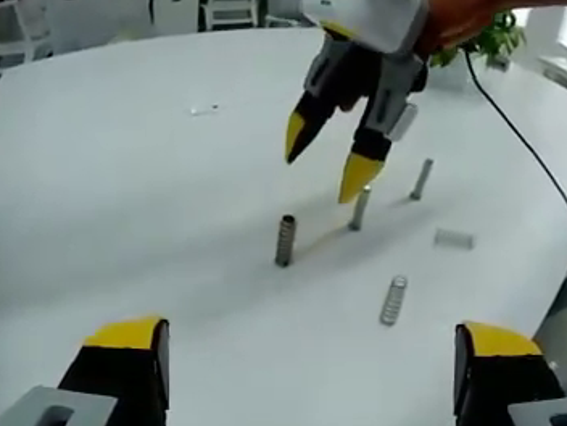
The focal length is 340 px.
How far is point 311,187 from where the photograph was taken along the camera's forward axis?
0.430 meters

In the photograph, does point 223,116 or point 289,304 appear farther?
point 223,116

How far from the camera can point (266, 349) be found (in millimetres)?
262

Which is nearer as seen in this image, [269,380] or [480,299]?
[269,380]

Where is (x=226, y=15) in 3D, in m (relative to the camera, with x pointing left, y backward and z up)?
(0.563, -2.696, 1.768)

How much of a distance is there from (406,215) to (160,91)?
1.705 feet

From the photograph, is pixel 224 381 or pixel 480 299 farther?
pixel 480 299

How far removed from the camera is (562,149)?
633 millimetres

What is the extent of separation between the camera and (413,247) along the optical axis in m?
0.360

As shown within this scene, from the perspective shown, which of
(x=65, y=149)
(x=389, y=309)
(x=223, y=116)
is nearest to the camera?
(x=389, y=309)

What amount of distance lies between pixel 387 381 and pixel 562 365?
0.207 m

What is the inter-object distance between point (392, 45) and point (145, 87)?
0.585 m

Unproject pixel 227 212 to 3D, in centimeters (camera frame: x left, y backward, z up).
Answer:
(6.3, -38.1, 0.0)

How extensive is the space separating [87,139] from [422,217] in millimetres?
503

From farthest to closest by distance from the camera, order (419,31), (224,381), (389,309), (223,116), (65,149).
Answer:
1. (223,116)
2. (65,149)
3. (389,309)
4. (224,381)
5. (419,31)

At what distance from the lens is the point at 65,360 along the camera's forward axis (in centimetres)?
22.3

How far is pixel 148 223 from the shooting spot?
0.354 m

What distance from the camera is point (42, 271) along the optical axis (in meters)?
0.282

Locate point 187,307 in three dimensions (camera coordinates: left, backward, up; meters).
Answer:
(0.085, -0.284, -0.084)

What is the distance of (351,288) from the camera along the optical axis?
12.42 inches

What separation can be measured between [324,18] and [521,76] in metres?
1.572

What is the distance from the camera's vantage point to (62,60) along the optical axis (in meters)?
0.768

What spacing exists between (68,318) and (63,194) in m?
0.186
